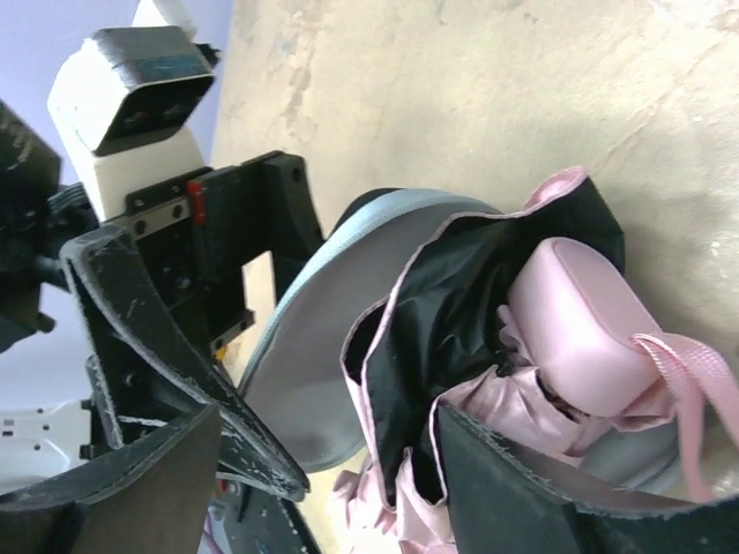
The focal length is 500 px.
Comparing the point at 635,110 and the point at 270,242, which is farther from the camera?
the point at 270,242

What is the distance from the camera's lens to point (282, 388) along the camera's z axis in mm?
204

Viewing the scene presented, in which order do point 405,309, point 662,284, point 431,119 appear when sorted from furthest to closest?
point 431,119 → point 662,284 → point 405,309

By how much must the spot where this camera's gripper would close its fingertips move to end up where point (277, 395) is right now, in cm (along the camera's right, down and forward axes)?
(-2.5, 1.1, 6.0)

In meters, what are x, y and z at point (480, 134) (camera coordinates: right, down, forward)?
(0.053, -0.069, 0.249)

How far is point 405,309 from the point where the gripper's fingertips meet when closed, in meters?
0.037

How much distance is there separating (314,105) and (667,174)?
0.983ft

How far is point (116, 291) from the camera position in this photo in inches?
6.32

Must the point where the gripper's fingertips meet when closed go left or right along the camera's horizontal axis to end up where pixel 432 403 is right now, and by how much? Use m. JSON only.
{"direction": "right", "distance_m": 0.032}

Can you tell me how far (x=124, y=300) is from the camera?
162 mm

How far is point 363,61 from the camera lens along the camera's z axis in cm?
34.9

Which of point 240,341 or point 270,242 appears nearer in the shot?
point 270,242

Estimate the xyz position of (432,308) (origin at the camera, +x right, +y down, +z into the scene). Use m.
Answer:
(0.018, 0.009, 0.148)

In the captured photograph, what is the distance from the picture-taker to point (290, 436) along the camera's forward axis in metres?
0.218

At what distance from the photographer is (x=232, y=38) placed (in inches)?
25.24

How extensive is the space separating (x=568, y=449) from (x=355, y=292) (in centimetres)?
8.6

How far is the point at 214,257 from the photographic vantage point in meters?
0.224

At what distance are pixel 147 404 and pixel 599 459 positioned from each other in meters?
0.165

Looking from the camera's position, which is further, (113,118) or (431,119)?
(431,119)

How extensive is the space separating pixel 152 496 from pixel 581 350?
4.42 inches

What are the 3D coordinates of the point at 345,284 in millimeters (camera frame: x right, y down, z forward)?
(-9, 3, 183)

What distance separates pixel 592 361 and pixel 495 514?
62 millimetres

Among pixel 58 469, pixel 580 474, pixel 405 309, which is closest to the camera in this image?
pixel 580 474

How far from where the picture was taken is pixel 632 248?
0.598ft

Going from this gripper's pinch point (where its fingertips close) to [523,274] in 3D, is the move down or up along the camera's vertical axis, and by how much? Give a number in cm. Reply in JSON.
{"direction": "up", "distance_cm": 3.9}

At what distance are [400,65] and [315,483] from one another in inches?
11.77

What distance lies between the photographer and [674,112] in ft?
0.567
